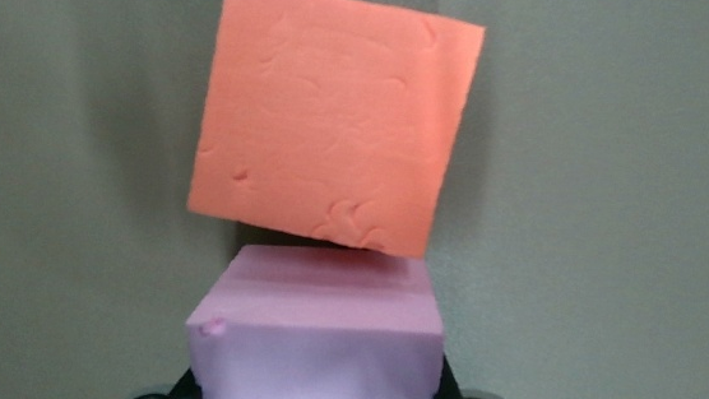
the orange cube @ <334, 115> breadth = 61 millimeters.
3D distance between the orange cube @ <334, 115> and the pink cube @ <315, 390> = 68 millimeters.
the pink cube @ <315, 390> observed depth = 121 millimeters.
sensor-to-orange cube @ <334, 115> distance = 119 millimeters.
